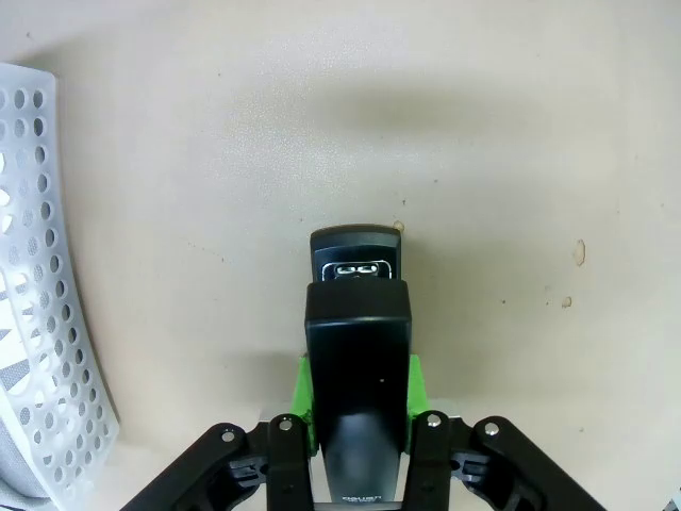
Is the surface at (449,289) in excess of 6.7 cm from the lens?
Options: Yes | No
Yes
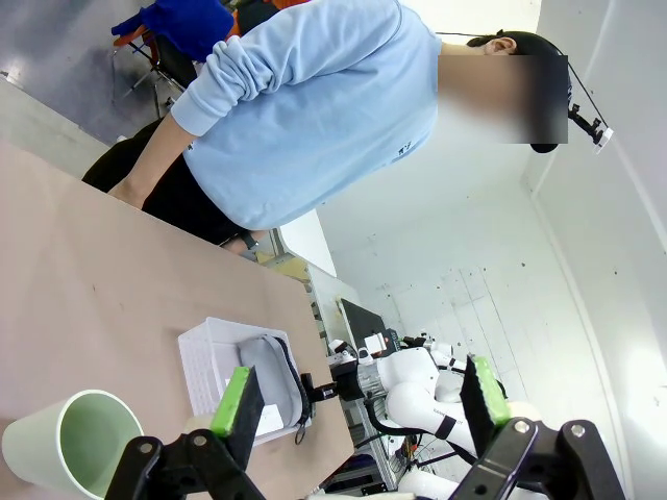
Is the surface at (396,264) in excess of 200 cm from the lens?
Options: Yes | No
Yes
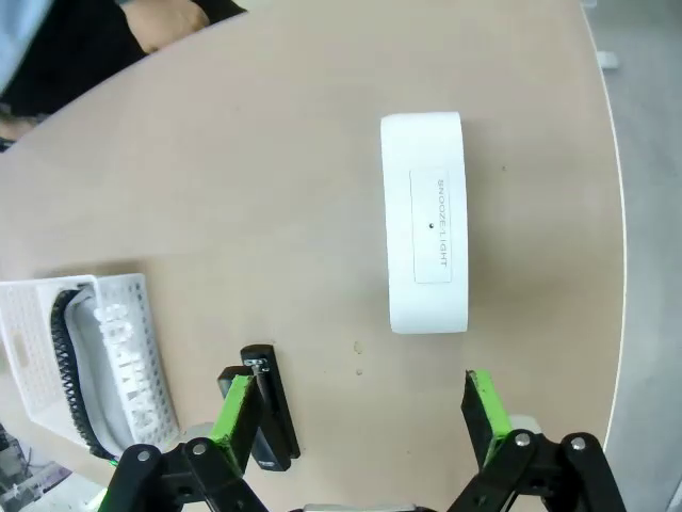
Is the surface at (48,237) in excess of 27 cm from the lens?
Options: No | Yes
Yes
